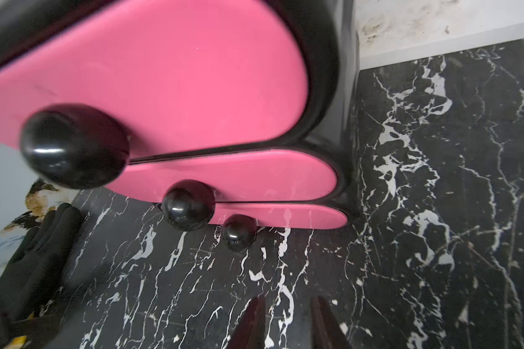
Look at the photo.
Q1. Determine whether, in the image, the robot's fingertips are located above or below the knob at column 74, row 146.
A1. below

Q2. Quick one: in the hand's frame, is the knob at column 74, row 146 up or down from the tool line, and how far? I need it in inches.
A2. 2.7 inches up

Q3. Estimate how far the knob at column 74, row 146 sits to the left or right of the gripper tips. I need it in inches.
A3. 2.9 inches to the left

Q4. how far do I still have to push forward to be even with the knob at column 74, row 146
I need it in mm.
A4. roughly 7 millimetres

